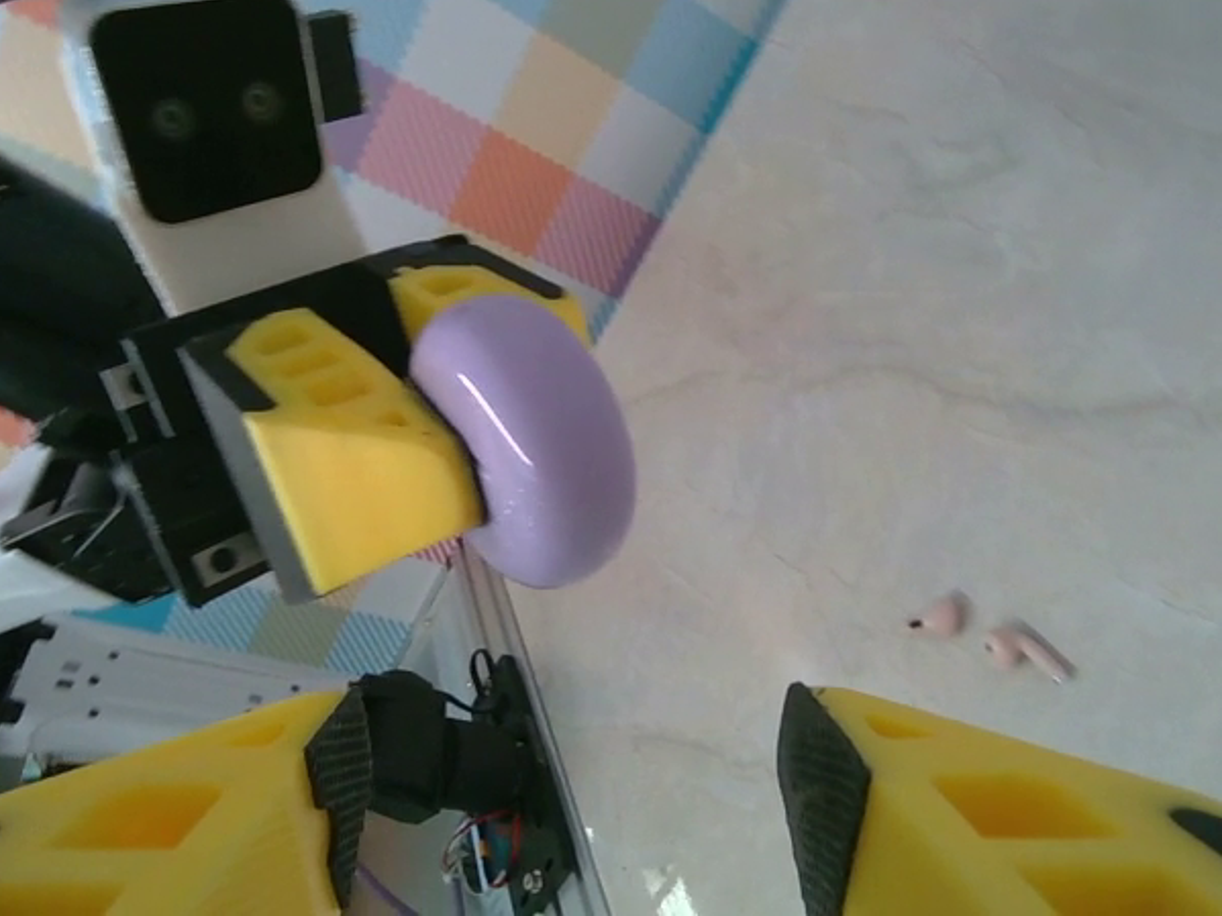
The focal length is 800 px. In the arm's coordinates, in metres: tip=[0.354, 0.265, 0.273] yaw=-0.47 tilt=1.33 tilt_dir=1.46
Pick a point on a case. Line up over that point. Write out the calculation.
Case: at (529, 447)
Spot straight below the gripper: right of the image
Offset right in the image ≈ -0.001 m
Offset up in the image ≈ 0.040 m
Image right, in the arm's axes = (cos(yaw), sin(yaw)) = (cos(-0.47), sin(-0.47)) = (0.892, -0.453)
Image up, in the arm's axes = (-sin(yaw), cos(yaw)) = (0.453, 0.892)
Move = offset right × image right + offset up × image up = -0.001 × (0.892, -0.453) + 0.040 × (0.453, 0.892) = (0.017, 0.036) m
Target = tip + move = (0.354, 0.265) + (0.017, 0.036) = (0.371, 0.301) m
Length of the move = √(0.017² + 0.036²) = 0.040 m
Lined up before the move (within 0.02 m)? 0.040 ≥ 0.02, so no
